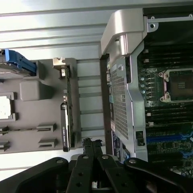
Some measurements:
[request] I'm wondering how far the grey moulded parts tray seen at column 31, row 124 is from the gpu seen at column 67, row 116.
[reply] The actual distance between the gpu seen at column 67, row 116 and the grey moulded parts tray seen at column 31, row 124 is close to 12.3 cm.
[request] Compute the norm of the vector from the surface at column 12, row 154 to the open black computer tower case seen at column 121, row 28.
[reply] A straight line from the surface at column 12, row 154 to the open black computer tower case seen at column 121, row 28 would be 35.6 cm long.
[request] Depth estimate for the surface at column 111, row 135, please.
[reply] In camera coordinates, the surface at column 111, row 135 has a depth of 36.0 cm.
